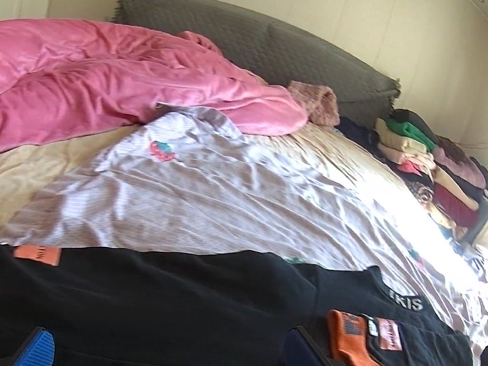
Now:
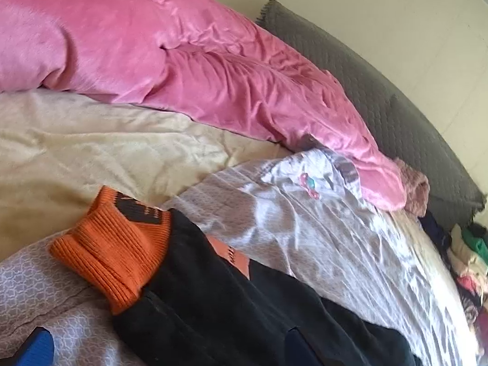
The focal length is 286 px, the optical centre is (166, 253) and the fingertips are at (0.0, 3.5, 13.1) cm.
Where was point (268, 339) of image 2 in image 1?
[55, 306]
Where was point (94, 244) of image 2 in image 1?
out of view
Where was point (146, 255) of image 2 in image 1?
out of view
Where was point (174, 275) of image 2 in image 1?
out of view
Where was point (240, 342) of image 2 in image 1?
[34, 315]
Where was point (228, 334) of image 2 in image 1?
[23, 313]
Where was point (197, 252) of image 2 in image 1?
out of view
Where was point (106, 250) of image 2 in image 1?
out of view
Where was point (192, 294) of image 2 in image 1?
out of view
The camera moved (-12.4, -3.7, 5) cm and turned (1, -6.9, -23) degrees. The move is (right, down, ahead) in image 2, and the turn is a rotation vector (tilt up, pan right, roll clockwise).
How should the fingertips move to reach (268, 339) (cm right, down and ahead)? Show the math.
Match in image 1: (55, 306)
Lens distortion: too large to triangulate
Depth by eye ≈ 15.5 cm
Right of the camera ≈ 6.0 cm
Down from the camera ≈ 5.0 cm
Offset = (right, down, depth) - fingertips = (6.0, 5.0, 15.5) - (0.0, 3.5, 13.1) = (6.0, 1.5, 2.4) cm
Between the fingers? no
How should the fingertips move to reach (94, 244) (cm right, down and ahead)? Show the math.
Match in image 1: out of view, so can't triangulate
Depth by eye ≈ 13.7 cm
Right of the camera ≈ -3.6 cm
Down from the camera ≈ -0.5 cm
Offset = (right, down, depth) - fingertips = (-3.6, -0.5, 13.7) - (0.0, 3.5, 13.1) = (-3.6, -4.0, 0.6) cm
Between the fingers? no
